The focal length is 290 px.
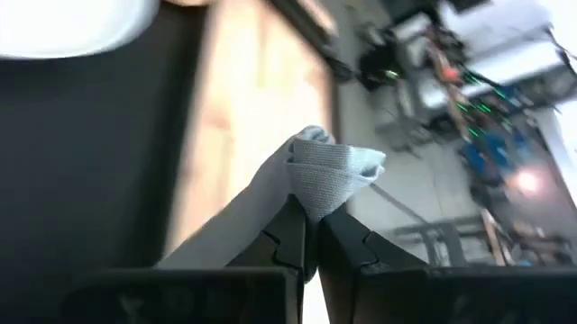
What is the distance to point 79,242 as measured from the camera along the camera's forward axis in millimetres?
204

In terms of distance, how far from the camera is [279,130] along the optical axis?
43.7cm

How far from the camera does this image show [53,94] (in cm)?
21.8

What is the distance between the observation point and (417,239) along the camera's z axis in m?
2.89

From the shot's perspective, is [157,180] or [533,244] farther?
[533,244]

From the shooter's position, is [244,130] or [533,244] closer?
[244,130]

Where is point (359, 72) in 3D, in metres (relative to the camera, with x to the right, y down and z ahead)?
(0.887, -1.083, 3.535)

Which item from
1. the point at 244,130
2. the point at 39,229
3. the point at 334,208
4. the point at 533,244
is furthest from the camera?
the point at 533,244

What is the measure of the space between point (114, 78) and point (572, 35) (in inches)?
173.82

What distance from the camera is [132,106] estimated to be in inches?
10.45

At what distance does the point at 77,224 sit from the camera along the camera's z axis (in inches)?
8.14

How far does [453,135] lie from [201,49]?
3.49 m

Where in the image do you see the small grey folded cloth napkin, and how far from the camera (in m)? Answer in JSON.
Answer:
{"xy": [329, 175], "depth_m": 0.092}

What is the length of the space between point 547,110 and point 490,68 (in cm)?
74.7

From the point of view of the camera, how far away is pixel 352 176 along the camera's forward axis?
9.4 centimetres

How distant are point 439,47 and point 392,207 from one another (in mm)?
2046

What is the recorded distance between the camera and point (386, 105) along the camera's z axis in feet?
11.72

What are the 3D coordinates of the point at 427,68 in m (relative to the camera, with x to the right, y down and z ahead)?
(1.654, -1.087, 3.394)
